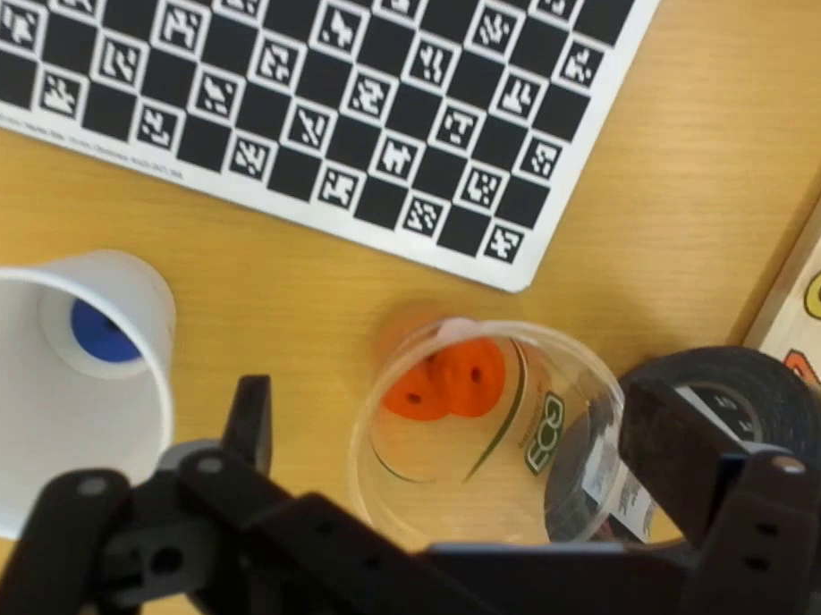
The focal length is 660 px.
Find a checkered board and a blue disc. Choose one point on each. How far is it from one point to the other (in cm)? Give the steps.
Checkered board: pixel (384, 110), depth ≈ 27.6 cm
Blue disc: pixel (102, 340), depth ≈ 29.0 cm
Gap across the image ≈ 15.7 cm
Depth gap = 29.0 - 27.6 = 1.4 cm
Distance = √(gap across the image² + depth gap²) = √(15.7² + 1.4²) = 15.8 cm
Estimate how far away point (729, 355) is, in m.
0.284
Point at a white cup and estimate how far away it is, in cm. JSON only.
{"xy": [22, 393], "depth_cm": 26.4}
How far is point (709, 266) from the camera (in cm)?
31.9
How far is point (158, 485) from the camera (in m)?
0.116
